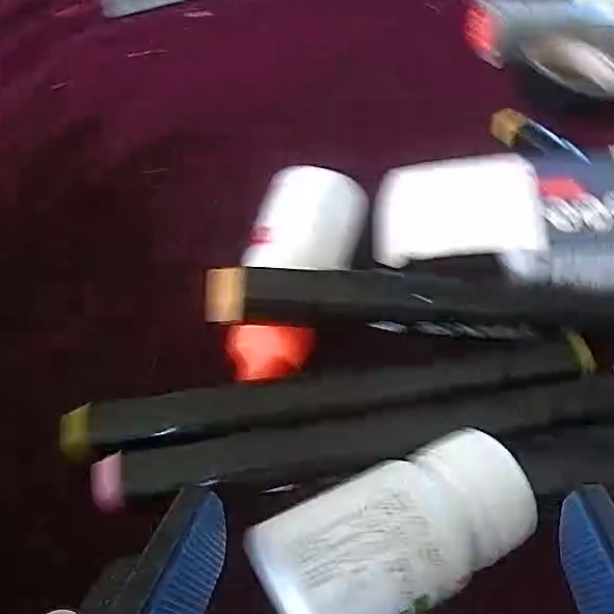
How wide is the white pill bottle at pixel [394, 538], so I know how far to open the claw?

I'd estimate 3.2 centimeters.

